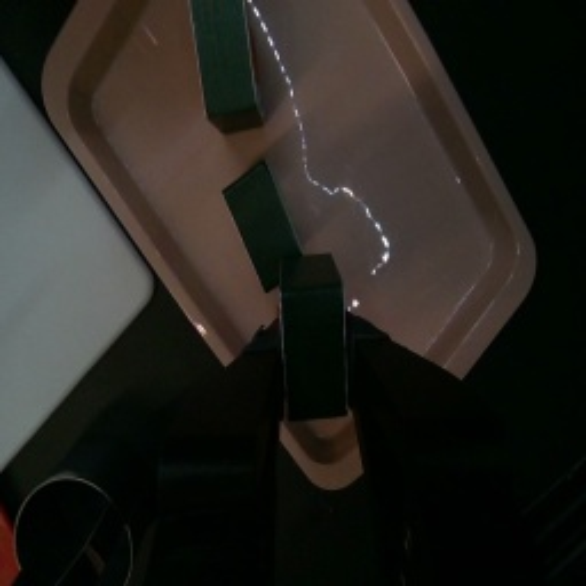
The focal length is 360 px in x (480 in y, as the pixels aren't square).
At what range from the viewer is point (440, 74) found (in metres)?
0.167

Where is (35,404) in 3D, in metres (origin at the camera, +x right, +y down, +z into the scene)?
(-0.135, 0.043, 0.185)

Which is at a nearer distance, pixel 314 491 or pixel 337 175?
pixel 337 175

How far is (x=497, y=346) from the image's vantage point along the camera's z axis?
19.7 cm

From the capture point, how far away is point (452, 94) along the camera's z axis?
0.553 feet

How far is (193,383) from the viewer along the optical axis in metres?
0.190

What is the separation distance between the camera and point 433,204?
18.3 centimetres

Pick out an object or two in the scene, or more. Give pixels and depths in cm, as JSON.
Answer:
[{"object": "flat pink tray", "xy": [436, 184], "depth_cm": 18.2}]

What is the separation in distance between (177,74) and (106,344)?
0.107 metres

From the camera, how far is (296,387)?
0.338 feet

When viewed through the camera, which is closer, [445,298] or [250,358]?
[250,358]

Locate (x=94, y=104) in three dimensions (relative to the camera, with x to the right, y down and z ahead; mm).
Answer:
(-95, -67, 168)

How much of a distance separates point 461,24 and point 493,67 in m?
0.023

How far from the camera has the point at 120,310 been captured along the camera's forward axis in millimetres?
180

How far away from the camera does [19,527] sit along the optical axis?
0.163 meters

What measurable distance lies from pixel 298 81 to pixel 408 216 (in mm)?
74

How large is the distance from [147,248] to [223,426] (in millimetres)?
114
